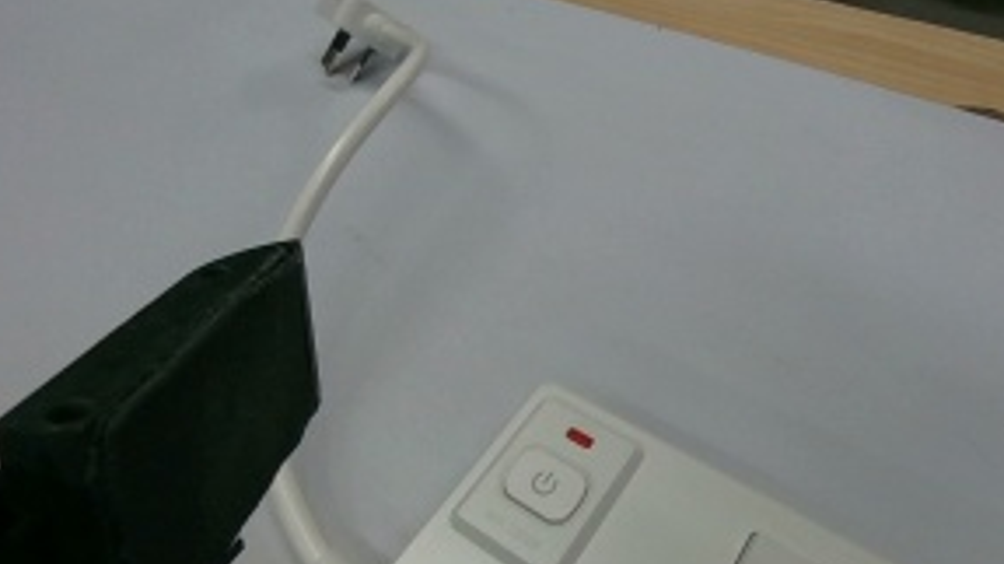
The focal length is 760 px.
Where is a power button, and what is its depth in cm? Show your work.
Position in the image: (543, 481)
Endpoints: (513, 463), (577, 506)
Size in the image = √((577 − 513)² + (506 − 463)²) = 77 px
Actual size ≈ 1.8 cm
Distance from the camera = focal length × actual size / size in the image = 760 × 1.8 / 77 = 17.8 cm
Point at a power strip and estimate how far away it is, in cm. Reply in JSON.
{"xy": [596, 537], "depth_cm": 16.1}
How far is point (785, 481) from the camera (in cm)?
19.3
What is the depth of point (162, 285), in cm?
25.6
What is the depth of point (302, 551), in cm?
17.7
